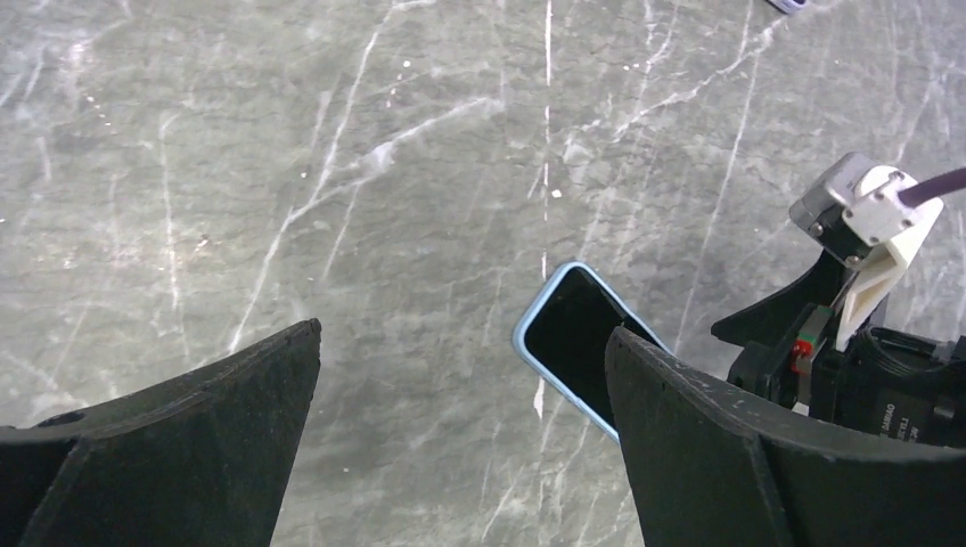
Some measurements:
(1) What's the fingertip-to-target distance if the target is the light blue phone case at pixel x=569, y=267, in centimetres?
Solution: 20.2
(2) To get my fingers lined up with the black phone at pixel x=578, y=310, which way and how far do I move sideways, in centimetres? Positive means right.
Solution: 7.1
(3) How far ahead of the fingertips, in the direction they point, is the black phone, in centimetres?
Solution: 11.6
